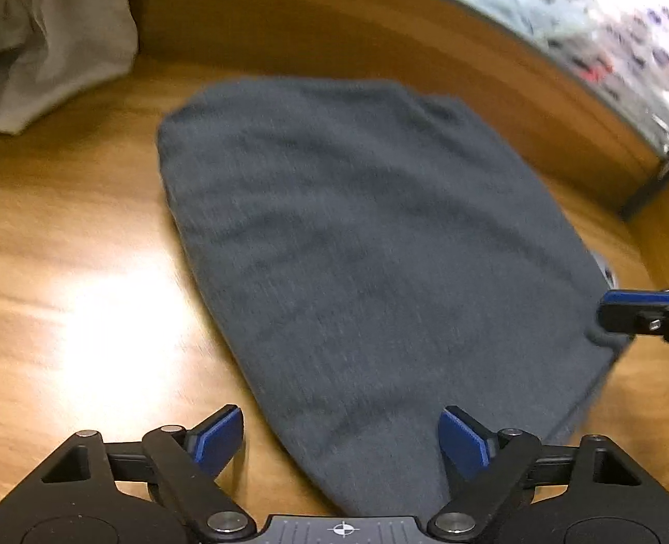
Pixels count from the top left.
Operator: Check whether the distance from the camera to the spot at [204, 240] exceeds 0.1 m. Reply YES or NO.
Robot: YES.
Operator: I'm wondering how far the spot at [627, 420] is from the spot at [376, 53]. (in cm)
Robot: 42.8 cm.
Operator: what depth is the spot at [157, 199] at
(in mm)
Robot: 212 mm.
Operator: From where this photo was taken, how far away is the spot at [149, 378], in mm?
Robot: 157 mm.
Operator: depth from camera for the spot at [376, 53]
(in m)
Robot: 0.345 m.
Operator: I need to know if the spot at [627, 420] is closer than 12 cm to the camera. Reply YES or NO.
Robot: NO.
